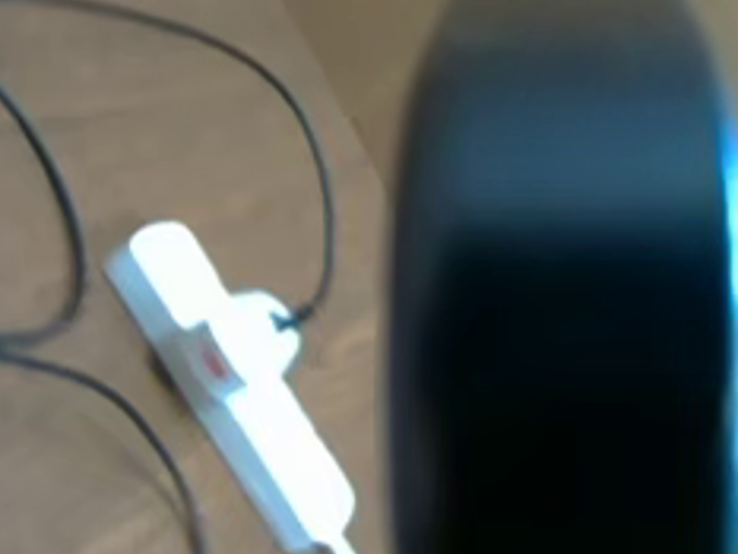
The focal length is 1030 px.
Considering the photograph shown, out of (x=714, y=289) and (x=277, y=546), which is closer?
(x=714, y=289)

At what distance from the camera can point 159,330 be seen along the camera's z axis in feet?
2.018

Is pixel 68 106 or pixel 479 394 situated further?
pixel 68 106

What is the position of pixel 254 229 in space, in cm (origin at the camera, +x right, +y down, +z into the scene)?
(-7.7, -3.4, 76.5)

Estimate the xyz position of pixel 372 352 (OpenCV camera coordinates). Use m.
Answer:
(0.006, 0.059, 0.821)

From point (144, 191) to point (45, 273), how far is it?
0.385 ft

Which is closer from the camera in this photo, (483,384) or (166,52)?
(483,384)

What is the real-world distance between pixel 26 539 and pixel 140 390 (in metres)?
0.120

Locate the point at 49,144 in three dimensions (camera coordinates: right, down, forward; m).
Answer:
(-0.176, -0.075, 0.630)

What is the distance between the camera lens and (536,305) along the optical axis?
4.4 cm

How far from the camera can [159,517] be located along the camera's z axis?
565 millimetres

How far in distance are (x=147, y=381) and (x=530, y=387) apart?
1.895ft

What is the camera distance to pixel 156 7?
31.30 inches

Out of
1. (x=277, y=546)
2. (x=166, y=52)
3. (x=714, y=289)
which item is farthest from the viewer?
(x=166, y=52)

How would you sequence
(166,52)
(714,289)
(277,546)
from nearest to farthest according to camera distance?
(714,289), (277,546), (166,52)

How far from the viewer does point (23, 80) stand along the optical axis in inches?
25.08

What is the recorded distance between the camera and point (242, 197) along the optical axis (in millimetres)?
773

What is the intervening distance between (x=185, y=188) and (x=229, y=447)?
189 mm

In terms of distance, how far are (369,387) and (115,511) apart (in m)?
0.279

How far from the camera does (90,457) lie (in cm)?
54.7

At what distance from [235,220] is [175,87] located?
10.4 cm

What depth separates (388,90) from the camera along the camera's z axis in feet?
3.187

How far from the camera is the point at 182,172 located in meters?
0.725
